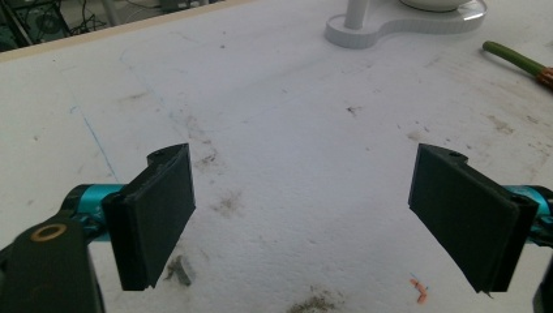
The range from the camera to pixel [78, 141] is 8 in.
From the camera, pixel [102, 16] is more distant than pixel [108, 65] by 56 in.
Seen from the camera, pixel [204, 181] lies at a depth of 7 in.
